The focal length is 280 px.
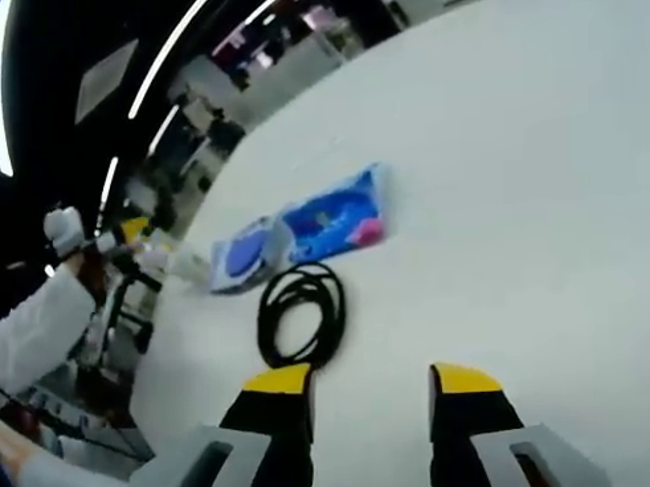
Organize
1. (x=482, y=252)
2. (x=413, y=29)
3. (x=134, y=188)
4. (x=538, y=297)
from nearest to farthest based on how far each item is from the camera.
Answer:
(x=538, y=297), (x=482, y=252), (x=413, y=29), (x=134, y=188)

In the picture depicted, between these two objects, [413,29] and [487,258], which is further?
[413,29]

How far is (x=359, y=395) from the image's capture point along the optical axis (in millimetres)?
187

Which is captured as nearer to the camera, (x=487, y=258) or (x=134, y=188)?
(x=487, y=258)

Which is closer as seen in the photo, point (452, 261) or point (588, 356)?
point (588, 356)

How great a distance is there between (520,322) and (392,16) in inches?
121.37

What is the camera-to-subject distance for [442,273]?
19.6 centimetres

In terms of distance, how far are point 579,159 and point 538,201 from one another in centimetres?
6.0

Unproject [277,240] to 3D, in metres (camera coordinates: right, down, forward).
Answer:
(-0.063, -0.004, 0.368)

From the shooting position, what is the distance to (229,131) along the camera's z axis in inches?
135.83

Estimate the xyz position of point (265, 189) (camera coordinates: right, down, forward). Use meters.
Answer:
(-0.124, -0.109, 0.562)

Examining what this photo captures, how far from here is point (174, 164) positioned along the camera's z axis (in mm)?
4584

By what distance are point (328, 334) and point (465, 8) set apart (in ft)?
2.99

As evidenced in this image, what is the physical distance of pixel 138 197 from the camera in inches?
176.95

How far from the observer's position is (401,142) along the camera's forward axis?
1.075 ft

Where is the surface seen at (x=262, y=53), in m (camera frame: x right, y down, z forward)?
(-0.922, -2.501, 3.058)

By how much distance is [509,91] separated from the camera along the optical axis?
24.2cm

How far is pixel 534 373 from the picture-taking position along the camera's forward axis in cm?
11.4

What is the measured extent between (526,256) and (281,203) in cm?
38.2

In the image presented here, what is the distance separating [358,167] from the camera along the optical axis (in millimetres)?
361

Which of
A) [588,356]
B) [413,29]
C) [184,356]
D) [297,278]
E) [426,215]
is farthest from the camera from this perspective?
[413,29]

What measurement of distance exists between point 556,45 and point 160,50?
16.186 feet

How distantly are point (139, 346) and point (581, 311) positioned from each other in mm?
919
